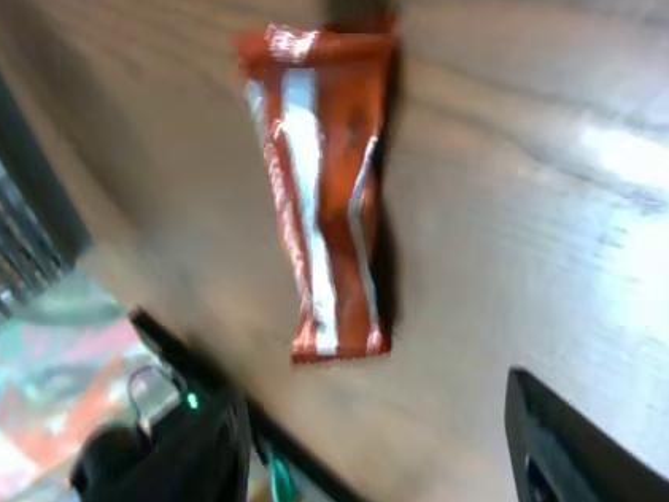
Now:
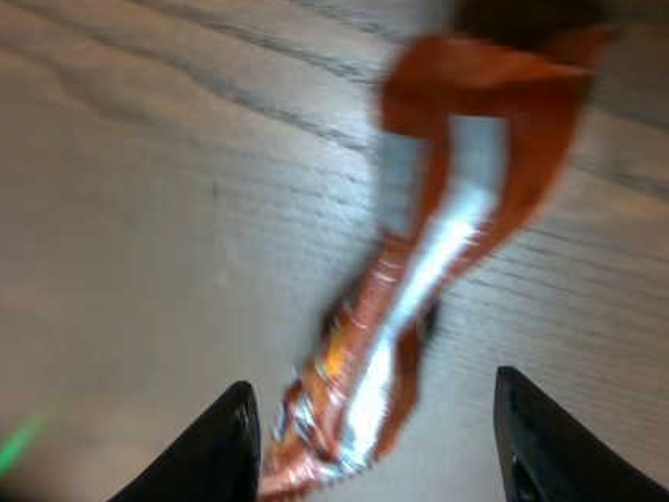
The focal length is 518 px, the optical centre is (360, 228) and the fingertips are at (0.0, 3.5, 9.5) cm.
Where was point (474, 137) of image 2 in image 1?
[292, 79]
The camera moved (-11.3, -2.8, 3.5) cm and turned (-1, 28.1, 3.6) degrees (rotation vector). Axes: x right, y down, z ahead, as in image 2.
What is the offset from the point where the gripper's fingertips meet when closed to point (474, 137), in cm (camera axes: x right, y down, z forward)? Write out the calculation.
Match in image 1: (292, 79)
Lens distortion: small
With the camera's turn undone = (292, 79) rotated by (1, -28.1, -3.6) degrees = (-25, 49)
Shift in x = -25 - 474 = -499 px
Pixels from centre = -25 - 360 = -385 px
Depth = (focal length · move right - pixels from centre · move ahead) / shift = (518 · (-11.3) - (-385) · 3.5) / (-499) = (-5853.4 - (-1347.5)) / (-499) = -4505.9 / (-499) = 9.0 cm
Right of the camera = (x - centre x) · depth / focal length = (474 - 360) · 9.0 / 518 = 2.0 cm
Down from the camera = (y - centre y) · depth / focal length = (137 - 228) · 9.0 / 518 = -1.6 cm
Offset = (right, down, depth) - fingertips = (2.0, -1.6, 9.0) - (0.0, 3.5, 9.5) = (2.0, -5.1, -0.5) cm
Between the fingers? no
